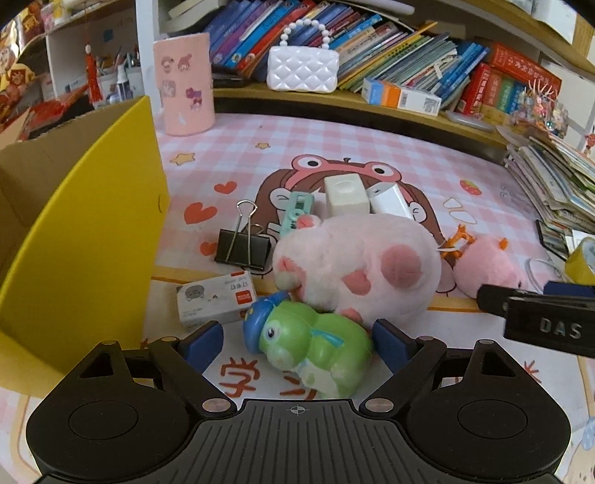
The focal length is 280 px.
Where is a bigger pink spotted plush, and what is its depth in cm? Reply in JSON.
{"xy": [357, 264], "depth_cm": 14.5}
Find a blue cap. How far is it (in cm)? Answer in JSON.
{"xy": [255, 323], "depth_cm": 14.4}
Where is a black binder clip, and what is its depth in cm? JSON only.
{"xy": [244, 250], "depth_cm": 21.1}
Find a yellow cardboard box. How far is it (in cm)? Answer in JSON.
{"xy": [86, 238], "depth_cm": 10.8}
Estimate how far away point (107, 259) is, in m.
0.130
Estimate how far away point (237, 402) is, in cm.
14.6
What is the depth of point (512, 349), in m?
0.174
